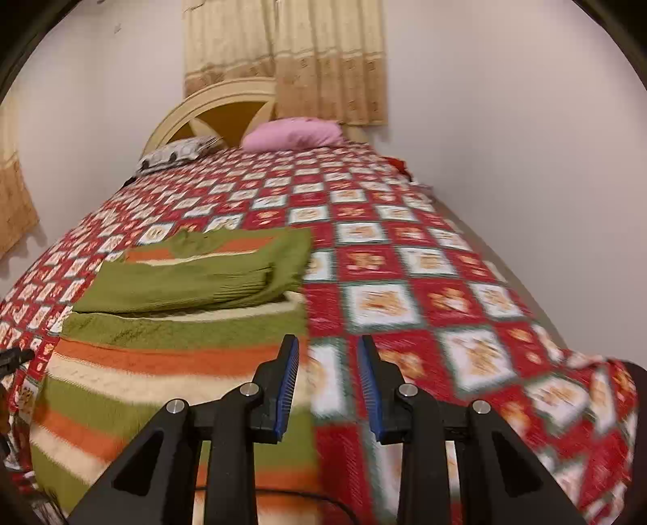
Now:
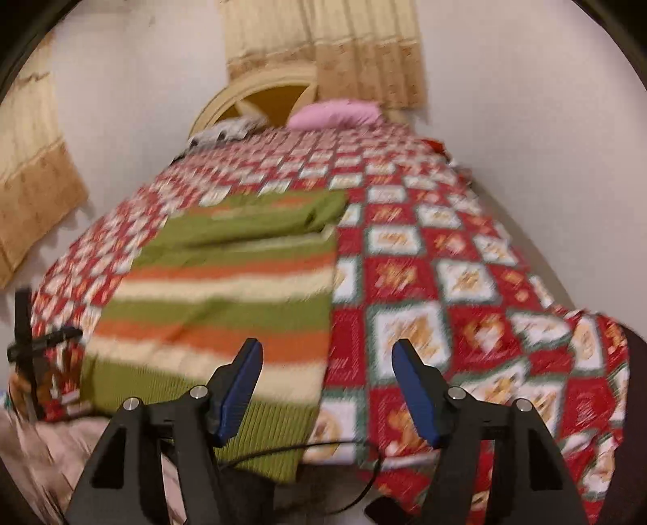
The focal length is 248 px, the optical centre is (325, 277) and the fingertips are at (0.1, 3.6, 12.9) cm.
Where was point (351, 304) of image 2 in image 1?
[340, 419]
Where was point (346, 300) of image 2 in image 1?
[333, 416]
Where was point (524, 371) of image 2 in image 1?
[551, 462]
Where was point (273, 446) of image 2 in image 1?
out of view
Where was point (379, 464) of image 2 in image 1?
out of view
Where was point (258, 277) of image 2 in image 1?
[206, 373]
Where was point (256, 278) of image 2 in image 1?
[204, 375]
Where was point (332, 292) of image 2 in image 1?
[311, 401]
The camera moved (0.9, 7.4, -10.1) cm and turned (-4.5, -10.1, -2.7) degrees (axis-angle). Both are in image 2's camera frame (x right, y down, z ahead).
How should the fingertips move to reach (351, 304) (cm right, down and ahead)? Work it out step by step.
Match in image 1: (340, 419)
Lens distortion: too large to triangulate
Estimated depth ≈ 28.9 cm
Right of the camera = (x - centre x) × depth / focal length = (351 - 325) × 28.9 / 248 = 3.0 cm
Down from the camera = (y - centre y) × depth / focal length = (304 - 277) × 28.9 / 248 = 3.1 cm
From the fingertips = (right, down, depth) - fingertips = (3.0, 3.1, 28.9) - (0.1, 3.6, 12.9) = (2.9, -0.5, 16.0) cm
Would the fingertips close on that exact spot? no
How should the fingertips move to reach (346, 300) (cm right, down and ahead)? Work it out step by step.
Match in image 1: (333, 416)
Lens distortion: too large to triangulate
Estimated depth ≈ 29.4 cm
Right of the camera = (x - centre x) × depth / focal length = (346 - 325) × 29.4 / 248 = 2.5 cm
Down from the camera = (y - centre y) × depth / focal length = (300 - 277) × 29.4 / 248 = 2.7 cm
From the fingertips = (right, down, depth) - fingertips = (2.5, 2.7, 29.4) - (0.1, 3.6, 12.9) = (2.4, -0.9, 16.5) cm
Would the fingertips close on that exact spot? no
